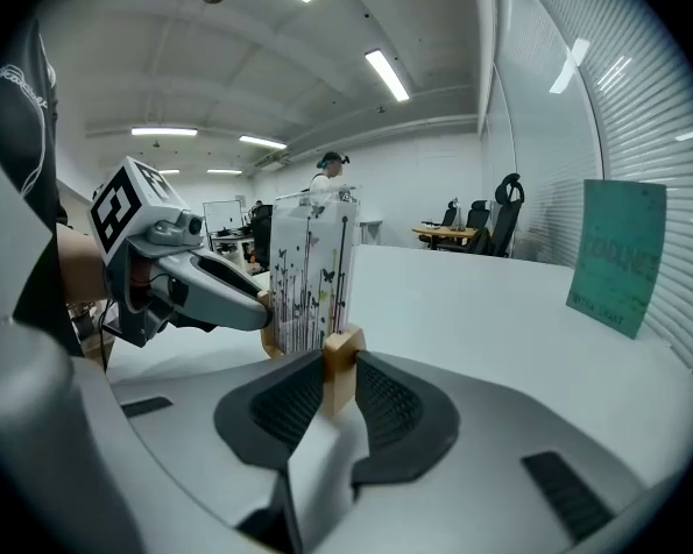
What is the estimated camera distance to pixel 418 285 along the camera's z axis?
419 millimetres

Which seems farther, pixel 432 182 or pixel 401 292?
pixel 432 182

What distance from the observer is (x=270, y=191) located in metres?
6.10

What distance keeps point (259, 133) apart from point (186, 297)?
6237 millimetres

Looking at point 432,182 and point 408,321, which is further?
point 432,182

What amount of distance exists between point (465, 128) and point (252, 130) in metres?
5.48

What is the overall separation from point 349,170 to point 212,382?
5212 millimetres

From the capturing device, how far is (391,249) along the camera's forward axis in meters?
0.85

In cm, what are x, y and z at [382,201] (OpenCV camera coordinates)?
(92.6, -190.7, 420.0)

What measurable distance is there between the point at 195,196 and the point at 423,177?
7325 millimetres

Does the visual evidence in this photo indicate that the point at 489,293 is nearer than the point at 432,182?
Yes

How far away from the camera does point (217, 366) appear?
0.648 ft

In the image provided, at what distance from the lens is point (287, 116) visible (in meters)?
3.39

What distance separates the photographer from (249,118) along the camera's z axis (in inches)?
122.60

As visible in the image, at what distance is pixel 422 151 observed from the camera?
10.804ft

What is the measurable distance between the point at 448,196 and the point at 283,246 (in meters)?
4.35

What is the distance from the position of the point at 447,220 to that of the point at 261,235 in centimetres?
353.7

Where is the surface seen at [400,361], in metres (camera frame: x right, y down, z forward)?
(0.031, 0.049, 0.095)

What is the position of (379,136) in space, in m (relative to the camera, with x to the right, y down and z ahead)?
(0.802, -3.355, 3.473)

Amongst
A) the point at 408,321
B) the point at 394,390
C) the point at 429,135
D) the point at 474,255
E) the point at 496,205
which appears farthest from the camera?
the point at 429,135

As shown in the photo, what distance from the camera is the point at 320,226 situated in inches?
4.53

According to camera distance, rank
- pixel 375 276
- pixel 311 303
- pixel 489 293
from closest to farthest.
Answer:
pixel 311 303 → pixel 489 293 → pixel 375 276

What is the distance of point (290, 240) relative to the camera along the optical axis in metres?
0.13
